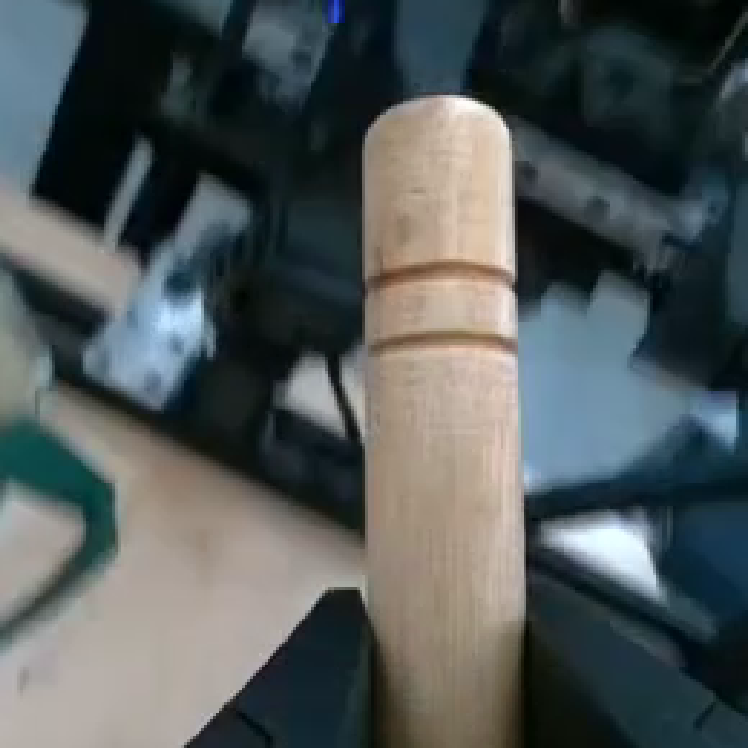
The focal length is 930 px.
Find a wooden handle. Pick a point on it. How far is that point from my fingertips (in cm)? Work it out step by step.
Where the fingertips would meet: pixel (428, 621), depth ≈ 11.0 cm
Wooden handle: pixel (444, 496), depth ≈ 9.3 cm
Forward = object depth - fingertip depth = 9.3 - 11.0 = -1.7 cm
Right of the fingertips ≈ 0.0 cm
Down from the fingertips ≈ -1.5 cm
Straight-line distance = sqrt(forward^2 + right^2 + down^2) = sqrt((-1.7)^2 + 0.0^2 + (-1.5)^2) = 2.3 cm
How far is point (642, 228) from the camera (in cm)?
22.9
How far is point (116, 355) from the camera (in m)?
0.540
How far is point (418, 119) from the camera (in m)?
0.101
